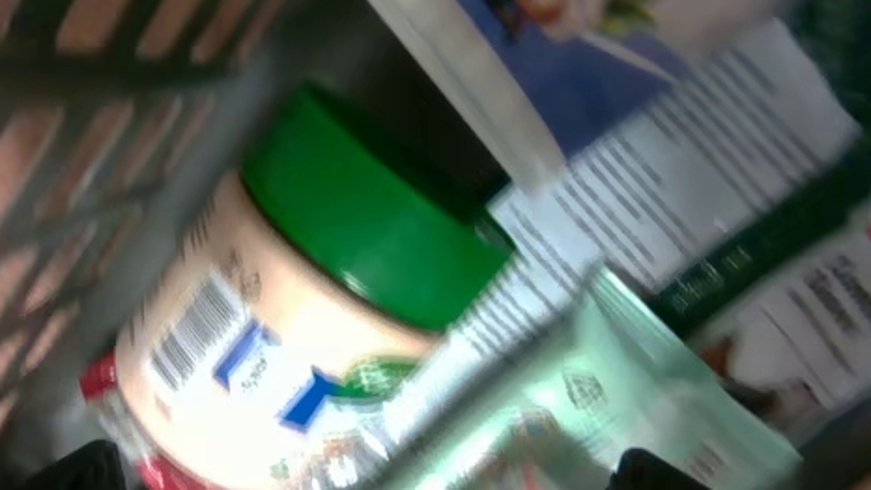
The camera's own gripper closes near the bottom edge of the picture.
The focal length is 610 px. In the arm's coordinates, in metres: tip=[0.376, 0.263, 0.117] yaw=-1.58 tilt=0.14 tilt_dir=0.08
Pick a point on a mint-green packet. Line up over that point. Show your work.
Mint-green packet: pixel (610, 391)
Where the gripper would land: (358, 381)
Gap right in the image ≈ 0.070 m
Gap up in the image ≈ -0.025 m
Image right, in the arm's axes = (cos(yaw), sin(yaw)) = (cos(-1.58), sin(-1.58)) = (-0.009, -1.000)
Image up, in the arm's axes = (-sin(yaw), cos(yaw)) = (1.000, -0.009)
Move = gap right × image right + gap up × image up = 0.070 × (-0.009, -1.000) + (-0.025) × (1.000, -0.009) = (-0.026, -0.070) m
Target = tip + move = (0.376, 0.263) + (-0.026, -0.070) = (0.350, 0.193) m
Distance to move = √((-0.026)² + (-0.070)²) = 0.075 m
Lined up before the move (within 0.02 m)? 0.075 ≥ 0.02, so no
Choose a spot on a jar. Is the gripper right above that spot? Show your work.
Jar: pixel (337, 262)
Where the gripper would land: (358, 381)
Gap right in the image ≈ -0.004 m
Gap up in the image ≈ 0.027 m
Image right, in the arm's axes = (cos(yaw), sin(yaw)) = (cos(-1.58), sin(-1.58)) = (-0.009, -1.000)
Image up, in the arm's axes = (-sin(yaw), cos(yaw)) = (1.000, -0.009)
Move = gap right × image right + gap up × image up = -0.004 × (-0.009, -1.000) + 0.027 × (1.000, -0.009) = (0.027, 0.004) m
Target = tip + move = (0.376, 0.263) + (0.027, 0.004) = (0.403, 0.267) m
Distance to move = √(0.027² + 0.004²) = 0.027 m
Lined up (within 0.02 m)? 0.027 ≥ 0.02, so no
